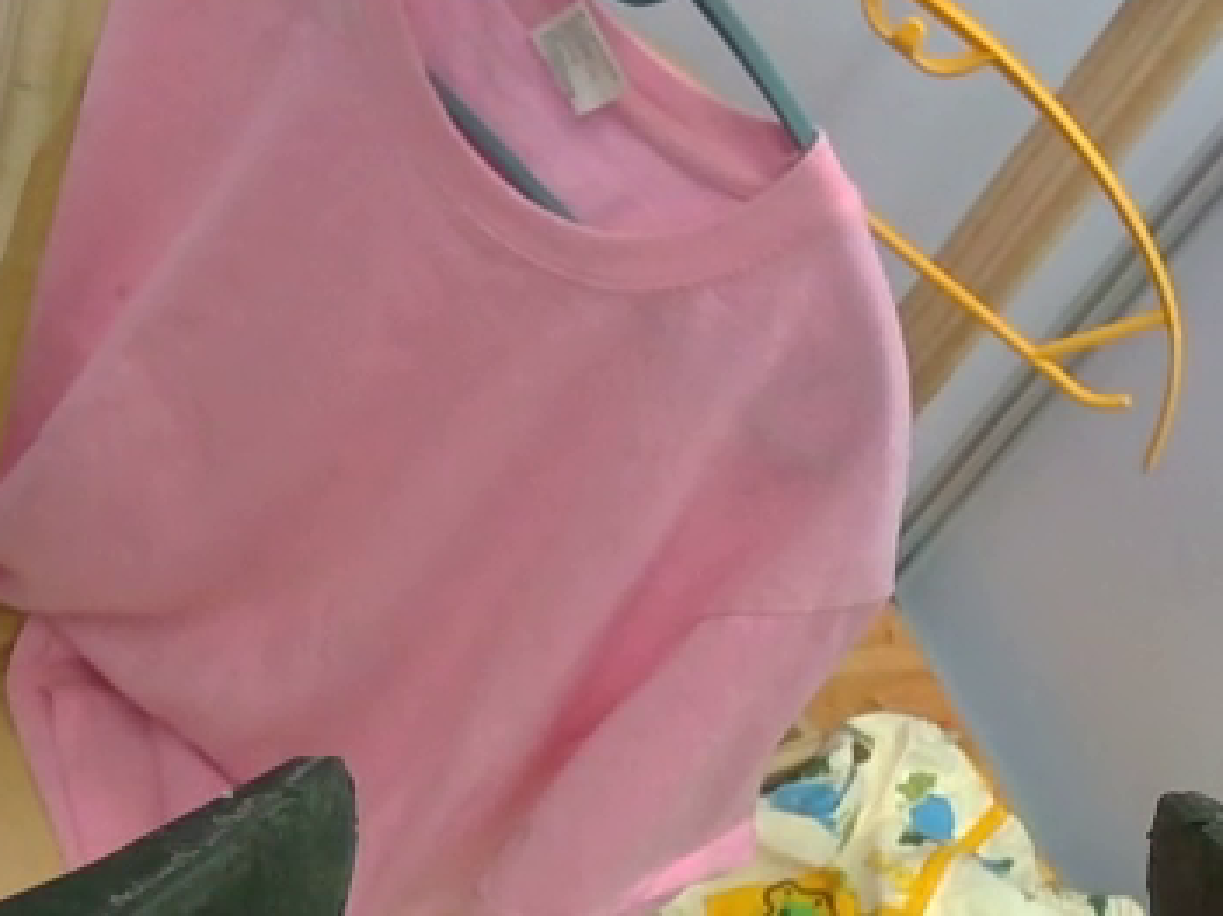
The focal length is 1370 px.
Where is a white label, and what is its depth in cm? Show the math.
Pixel: (576, 50)
Edges: (557, 18), (606, 102)
Size in the image = √((606 − 557)² + (102 − 18)²) = 97 px
True size ≈ 3.1 cm
Depth = focal length × true size / size in the image = 1370 × 3.1 / 97 = 43.8 cm
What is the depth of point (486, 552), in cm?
52.2
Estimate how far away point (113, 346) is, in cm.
54.5
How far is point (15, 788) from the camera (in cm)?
64.8
